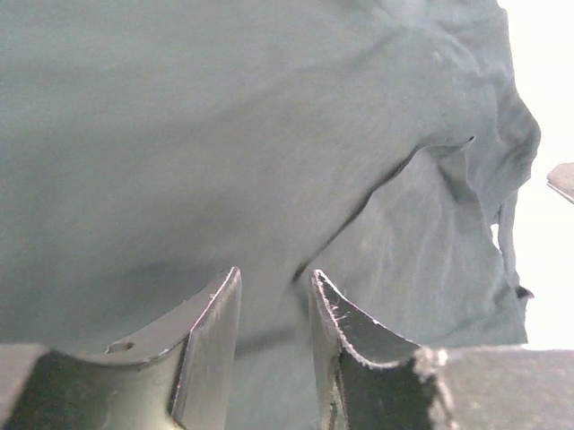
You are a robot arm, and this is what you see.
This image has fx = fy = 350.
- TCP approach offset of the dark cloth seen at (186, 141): 0.065 m
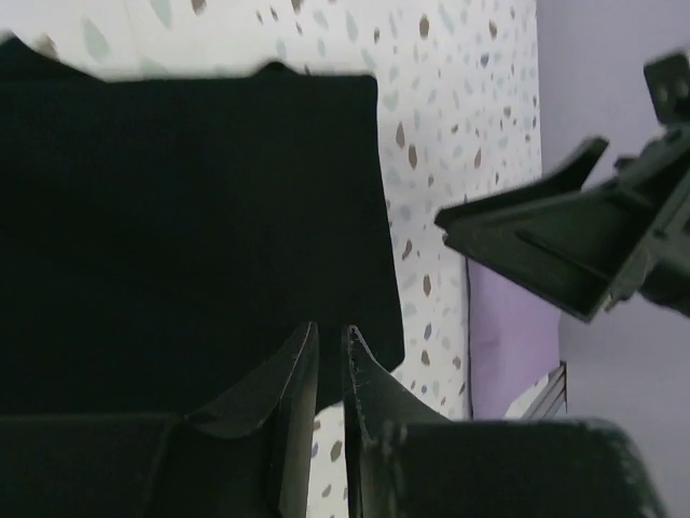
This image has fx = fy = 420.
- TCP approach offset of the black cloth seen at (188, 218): 0.075 m
